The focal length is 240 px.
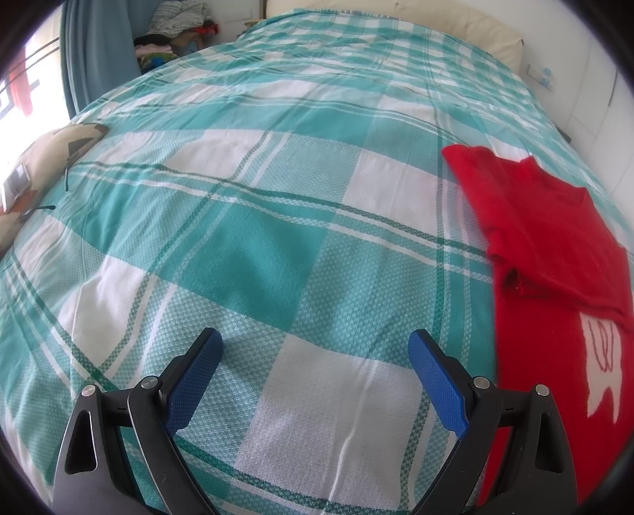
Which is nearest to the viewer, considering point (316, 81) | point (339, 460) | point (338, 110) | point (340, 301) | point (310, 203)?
point (339, 460)

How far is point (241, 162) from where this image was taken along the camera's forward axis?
192 mm

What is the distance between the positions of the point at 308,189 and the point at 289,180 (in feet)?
0.059

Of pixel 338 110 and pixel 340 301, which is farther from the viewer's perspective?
pixel 338 110

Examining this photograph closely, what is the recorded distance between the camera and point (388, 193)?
177mm

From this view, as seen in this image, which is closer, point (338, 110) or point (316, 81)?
point (338, 110)

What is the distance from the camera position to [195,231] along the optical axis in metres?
0.149

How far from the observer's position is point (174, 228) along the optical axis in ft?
0.491

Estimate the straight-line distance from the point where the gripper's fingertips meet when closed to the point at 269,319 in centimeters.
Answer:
2.6

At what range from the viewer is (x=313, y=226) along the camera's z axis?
0.508 feet

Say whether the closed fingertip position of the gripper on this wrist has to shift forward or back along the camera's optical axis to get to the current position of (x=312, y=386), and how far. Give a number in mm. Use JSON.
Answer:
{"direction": "back", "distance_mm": 30}

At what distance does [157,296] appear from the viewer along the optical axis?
122 millimetres

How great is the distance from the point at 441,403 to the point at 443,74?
3.195 feet

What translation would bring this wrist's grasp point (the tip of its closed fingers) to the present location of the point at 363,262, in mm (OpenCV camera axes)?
(29, -35, 11)

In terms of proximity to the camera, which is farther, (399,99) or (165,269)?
(399,99)

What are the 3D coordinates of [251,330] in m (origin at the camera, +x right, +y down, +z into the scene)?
(-0.031, 0.033, 0.115)

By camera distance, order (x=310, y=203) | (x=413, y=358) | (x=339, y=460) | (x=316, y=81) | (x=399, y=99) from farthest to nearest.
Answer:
(x=316, y=81)
(x=399, y=99)
(x=310, y=203)
(x=413, y=358)
(x=339, y=460)

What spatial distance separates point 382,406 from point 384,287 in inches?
2.52

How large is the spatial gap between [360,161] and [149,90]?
1.901 feet

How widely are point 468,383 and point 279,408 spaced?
7.8cm

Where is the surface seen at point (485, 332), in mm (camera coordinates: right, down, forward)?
(104, 42, 117)

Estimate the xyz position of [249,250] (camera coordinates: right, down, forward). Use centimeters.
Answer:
(-3.8, -0.7, 14.2)

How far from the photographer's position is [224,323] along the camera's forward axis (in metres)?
0.117

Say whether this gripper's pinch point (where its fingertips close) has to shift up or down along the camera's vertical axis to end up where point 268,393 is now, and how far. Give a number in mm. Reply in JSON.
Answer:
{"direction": "down", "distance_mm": 24}

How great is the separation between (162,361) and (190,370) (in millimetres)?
43

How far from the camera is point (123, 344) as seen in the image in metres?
0.106

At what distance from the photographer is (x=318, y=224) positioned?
6.12 inches
